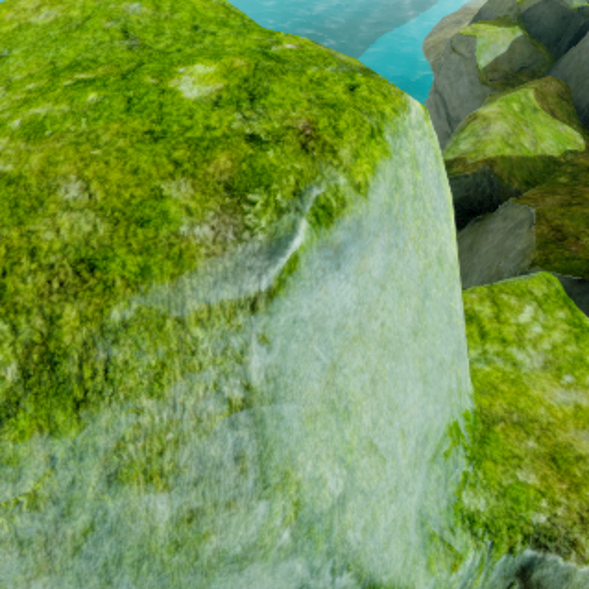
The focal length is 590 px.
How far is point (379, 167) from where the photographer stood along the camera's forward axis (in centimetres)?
192

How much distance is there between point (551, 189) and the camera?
43.5 feet

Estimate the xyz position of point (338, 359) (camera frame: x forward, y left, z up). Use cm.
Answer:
(182, -13, -20)

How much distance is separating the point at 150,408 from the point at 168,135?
0.85 metres

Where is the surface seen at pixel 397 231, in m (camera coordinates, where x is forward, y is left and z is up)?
(2.09, -0.34, 0.21)

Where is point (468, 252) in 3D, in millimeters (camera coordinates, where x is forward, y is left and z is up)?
(13673, -3787, 905)

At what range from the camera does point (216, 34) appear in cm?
262

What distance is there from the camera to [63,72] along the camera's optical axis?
228 centimetres

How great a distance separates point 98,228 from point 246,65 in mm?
917

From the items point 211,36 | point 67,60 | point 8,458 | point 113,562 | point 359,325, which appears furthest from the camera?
point 211,36

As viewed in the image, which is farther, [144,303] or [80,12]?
[80,12]

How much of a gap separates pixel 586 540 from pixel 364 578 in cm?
128

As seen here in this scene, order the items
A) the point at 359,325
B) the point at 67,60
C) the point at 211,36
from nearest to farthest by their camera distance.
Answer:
the point at 359,325 → the point at 67,60 → the point at 211,36

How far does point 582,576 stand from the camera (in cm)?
264

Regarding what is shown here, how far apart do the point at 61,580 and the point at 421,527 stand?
145cm

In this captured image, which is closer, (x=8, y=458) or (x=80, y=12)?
(x=8, y=458)

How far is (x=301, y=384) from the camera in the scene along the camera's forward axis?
5.55 feet

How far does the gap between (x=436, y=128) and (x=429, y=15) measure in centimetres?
1776

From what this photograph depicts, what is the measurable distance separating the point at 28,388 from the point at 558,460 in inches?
98.3

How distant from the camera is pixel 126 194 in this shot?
5.43 ft

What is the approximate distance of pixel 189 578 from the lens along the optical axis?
1590mm

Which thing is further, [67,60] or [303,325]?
[67,60]

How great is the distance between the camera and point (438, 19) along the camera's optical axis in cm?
3355
